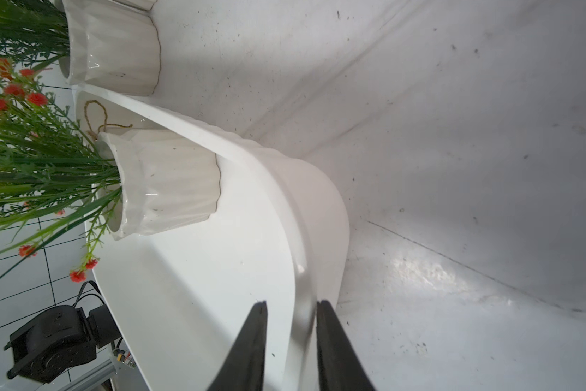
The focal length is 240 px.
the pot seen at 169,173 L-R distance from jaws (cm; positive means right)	-10
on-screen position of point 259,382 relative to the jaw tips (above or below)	below
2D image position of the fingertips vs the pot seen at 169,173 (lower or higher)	lower
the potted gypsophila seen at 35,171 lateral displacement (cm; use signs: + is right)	-18
